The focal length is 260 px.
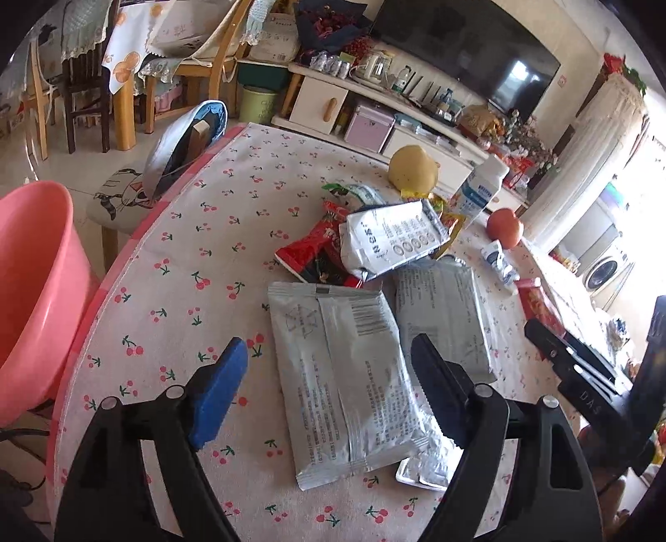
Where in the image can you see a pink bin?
(33, 292)

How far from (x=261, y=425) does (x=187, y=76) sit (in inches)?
76.48

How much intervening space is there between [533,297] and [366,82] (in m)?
1.36

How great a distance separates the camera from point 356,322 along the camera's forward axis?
7.00 inches

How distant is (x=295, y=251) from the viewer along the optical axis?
20.5 cm

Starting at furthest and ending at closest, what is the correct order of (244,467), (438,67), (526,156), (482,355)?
(526,156)
(438,67)
(482,355)
(244,467)

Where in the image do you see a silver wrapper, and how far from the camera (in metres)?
(345, 375), 0.156 metres

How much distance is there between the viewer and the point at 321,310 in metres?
0.18

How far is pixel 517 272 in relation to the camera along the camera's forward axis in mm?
384

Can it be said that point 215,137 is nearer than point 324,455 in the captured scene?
No

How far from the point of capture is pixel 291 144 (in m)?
0.36

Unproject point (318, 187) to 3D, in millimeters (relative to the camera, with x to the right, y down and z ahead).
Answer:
(-14, -105, 307)

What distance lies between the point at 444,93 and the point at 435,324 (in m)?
1.67

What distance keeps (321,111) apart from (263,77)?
399 millimetres

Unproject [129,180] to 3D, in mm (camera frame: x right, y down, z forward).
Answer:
(-482, -221, 448)

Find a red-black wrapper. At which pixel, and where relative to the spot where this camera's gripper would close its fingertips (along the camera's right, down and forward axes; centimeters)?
[316, 254], offset (-1.0, -4.9, 7.8)

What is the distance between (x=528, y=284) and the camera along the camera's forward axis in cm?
17.1

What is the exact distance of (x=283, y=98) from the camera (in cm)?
120.8

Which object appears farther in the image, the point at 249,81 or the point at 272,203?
the point at 249,81

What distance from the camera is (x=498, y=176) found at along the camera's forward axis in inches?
12.25
